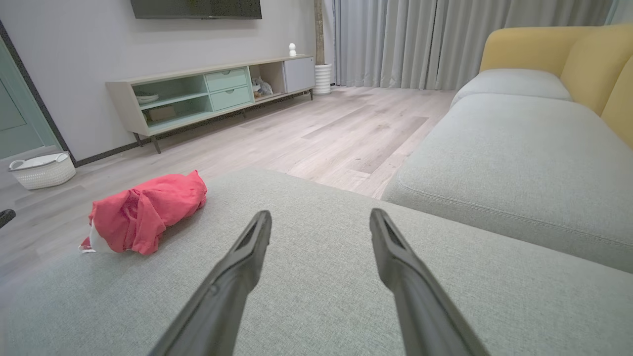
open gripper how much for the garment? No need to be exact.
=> roughly 4 in
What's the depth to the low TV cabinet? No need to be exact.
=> The depth is 78 in.
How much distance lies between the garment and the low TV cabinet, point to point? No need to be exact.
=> Around 78 in.
